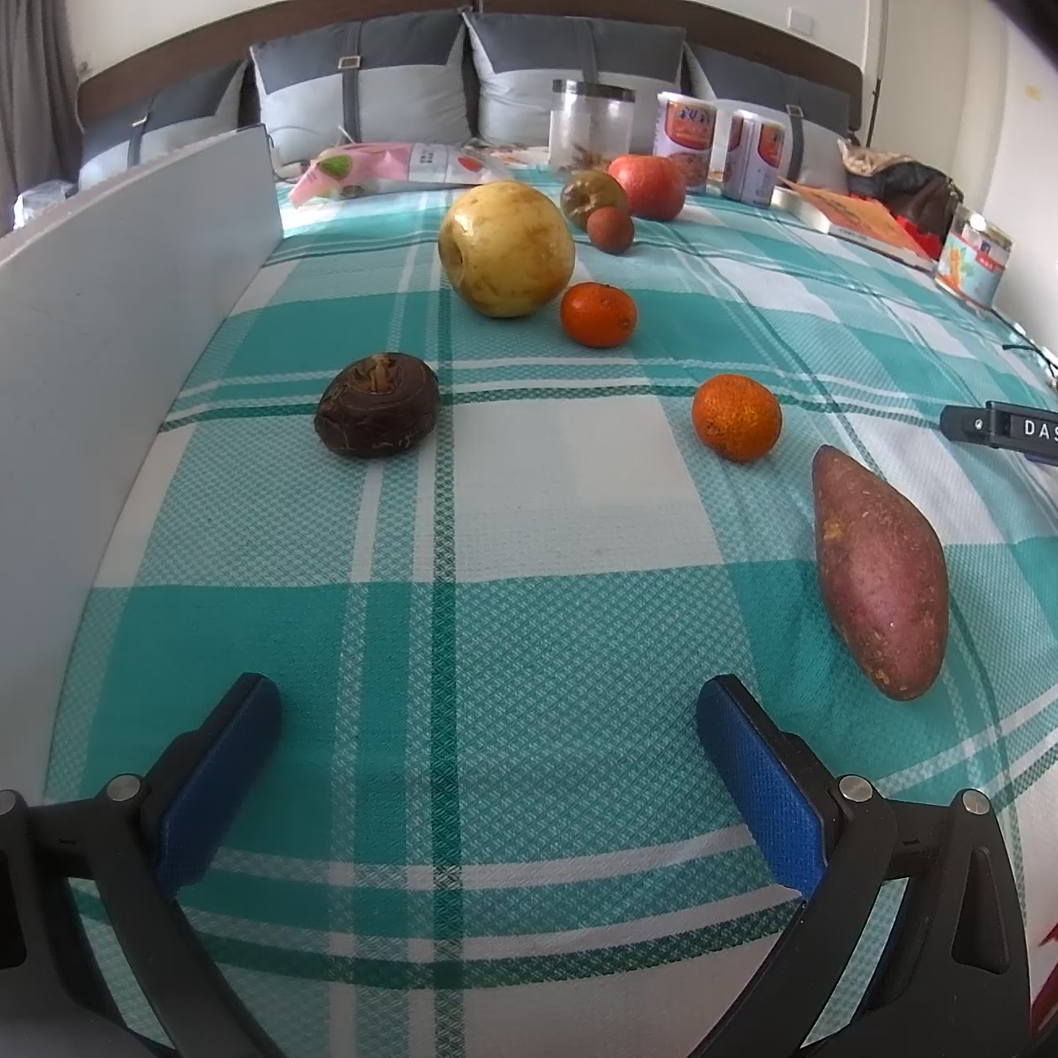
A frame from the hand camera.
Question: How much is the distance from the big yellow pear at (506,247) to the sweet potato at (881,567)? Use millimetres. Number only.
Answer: 175

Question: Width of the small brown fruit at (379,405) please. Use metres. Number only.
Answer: 0.039

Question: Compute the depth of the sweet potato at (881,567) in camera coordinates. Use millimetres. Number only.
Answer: 94

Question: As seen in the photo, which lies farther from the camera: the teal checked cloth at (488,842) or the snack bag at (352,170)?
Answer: snack bag

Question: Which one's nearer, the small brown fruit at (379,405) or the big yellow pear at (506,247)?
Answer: small brown fruit

